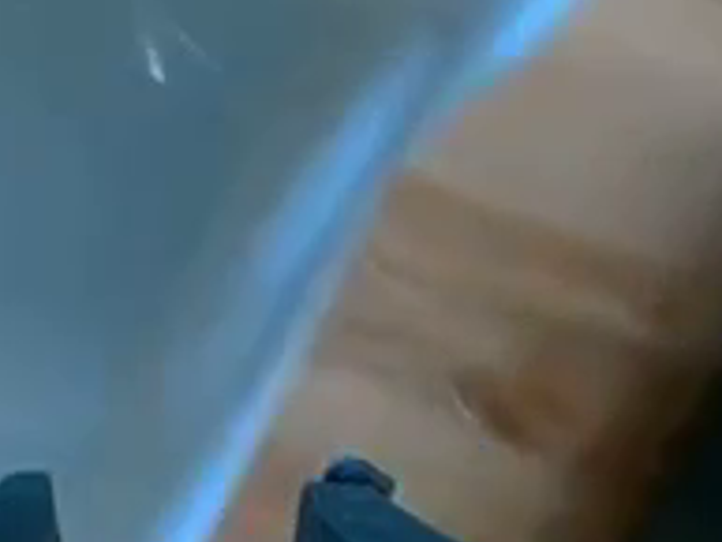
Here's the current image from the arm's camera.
Operator: Judging by depth only, is the spot at (140, 237) nearer to the viewer than the spot at (24, 491)?
Robot: No.
Operator: Find the distance between the spot at (140, 237) and the spot at (465, 241). (Unit: cm) Just the number.
Robot: 5.7
Operator: The spot at (465, 241) is how far from the camera in cm? Just the number.
Robot: 22.1
Operator: Is the spot at (342, 24) at less than 40 cm from the camera?
Robot: Yes.
Operator: Determine whether the spot at (574, 80) is positioned at a distance of less than 50 cm from the camera.
Robot: Yes.
Operator: Find the real distance, not the image one, between the spot at (177, 173) and the spot at (342, 24). (Unit: cm) Just the number.
Robot: 3.6
Operator: Checking: how far is the spot at (177, 173) from my camera right now in cm? Just the number.
Robot: 20.4
Operator: Estimate depth: the spot at (181, 35). (Unit: cm) Just the number.
Robot: 20.1
